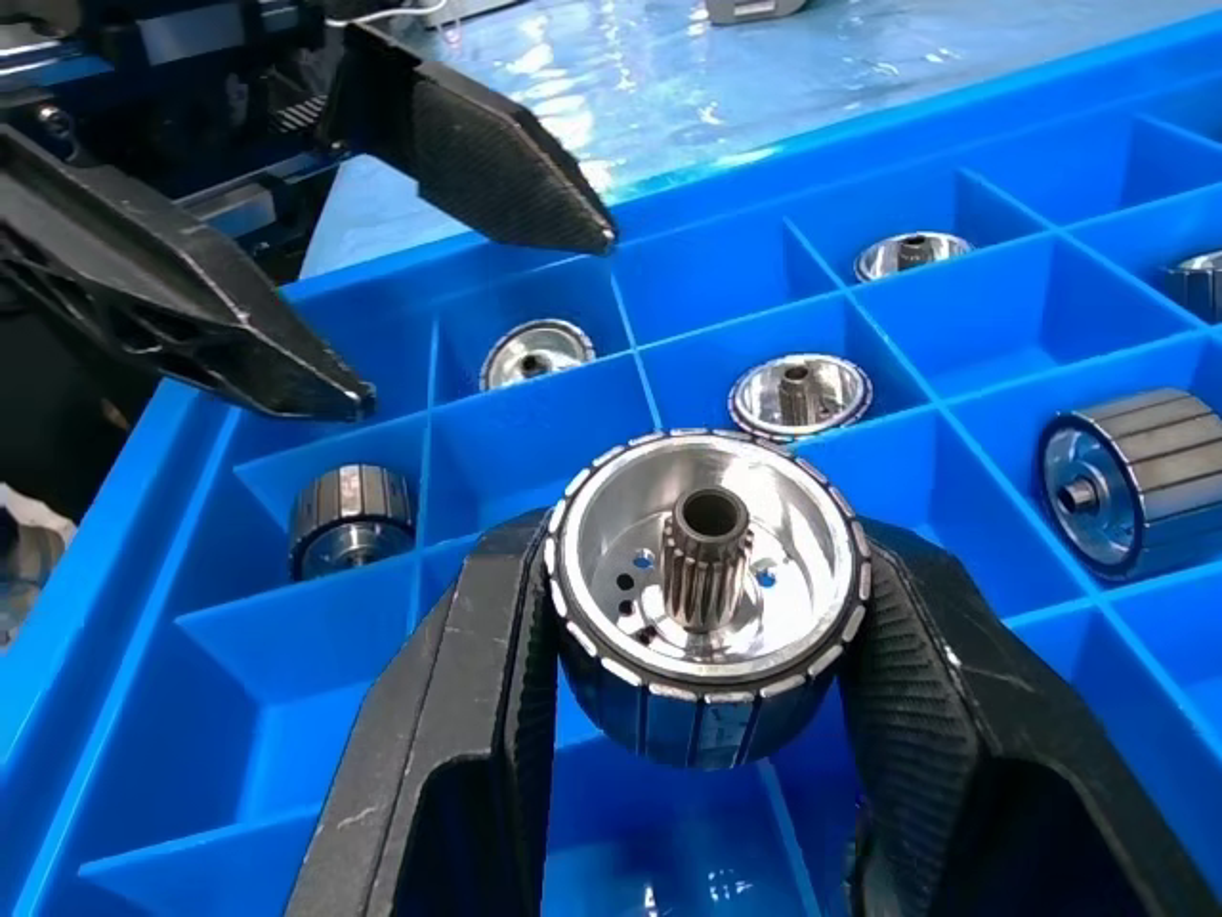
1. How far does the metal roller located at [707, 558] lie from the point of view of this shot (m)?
0.076 m
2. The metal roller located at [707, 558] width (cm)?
3.3 cm
